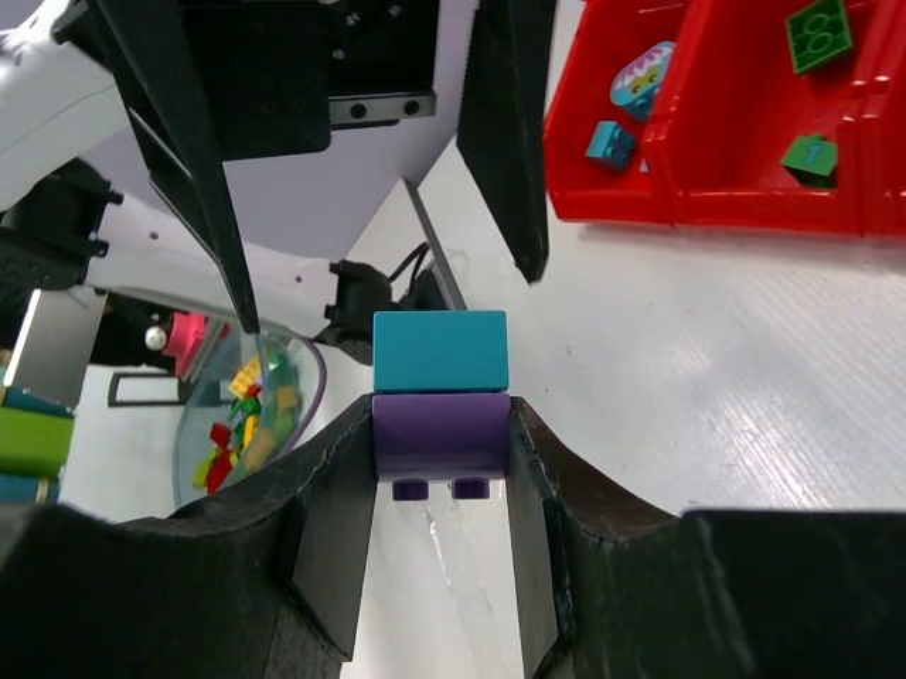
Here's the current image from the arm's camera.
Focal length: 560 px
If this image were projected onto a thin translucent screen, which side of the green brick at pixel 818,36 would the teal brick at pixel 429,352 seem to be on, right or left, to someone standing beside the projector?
Left.
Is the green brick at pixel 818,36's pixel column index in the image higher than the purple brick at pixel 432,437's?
Yes.
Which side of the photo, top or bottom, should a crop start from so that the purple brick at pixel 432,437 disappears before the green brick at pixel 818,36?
Bottom.
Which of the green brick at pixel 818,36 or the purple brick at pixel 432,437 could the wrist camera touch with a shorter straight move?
The purple brick.
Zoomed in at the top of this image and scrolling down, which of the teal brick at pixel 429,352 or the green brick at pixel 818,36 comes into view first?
The green brick.
